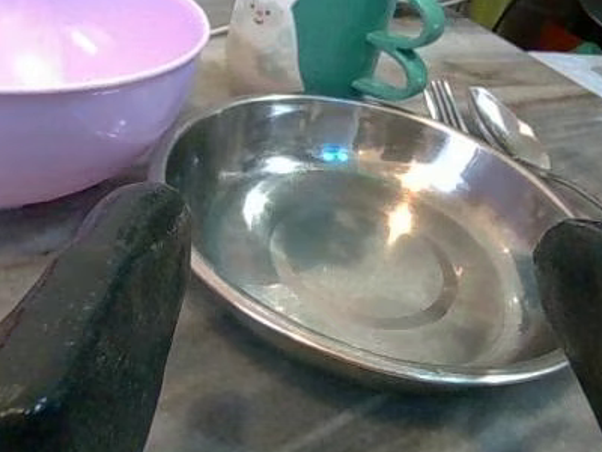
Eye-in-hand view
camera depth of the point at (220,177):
22.9 cm.
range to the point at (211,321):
18.7 cm.
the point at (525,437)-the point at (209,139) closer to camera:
The point at (525,437).
